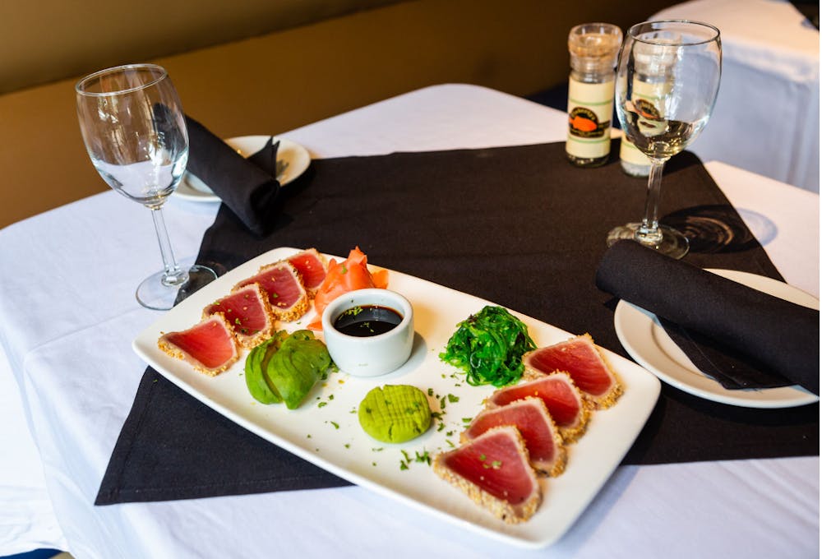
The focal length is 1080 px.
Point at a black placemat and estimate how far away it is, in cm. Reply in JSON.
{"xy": [482, 256], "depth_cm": 92.5}
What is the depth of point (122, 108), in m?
0.82
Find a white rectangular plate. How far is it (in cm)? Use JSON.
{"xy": [425, 371], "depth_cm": 77.7}
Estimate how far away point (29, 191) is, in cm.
139.9
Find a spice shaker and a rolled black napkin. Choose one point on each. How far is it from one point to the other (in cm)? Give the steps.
Spice shaker: at (592, 92), depth: about 99.2 cm
Rolled black napkin: at (237, 176), depth: about 97.8 cm
Offset across the image: about 33.2 cm
Depth offset = 99.2 - 97.8 = 1.4 cm
Total distance = sqrt(offset across the image^2 + depth offset^2) = sqrt(33.2^2 + 1.4^2) = 33.2 cm
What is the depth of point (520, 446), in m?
0.69
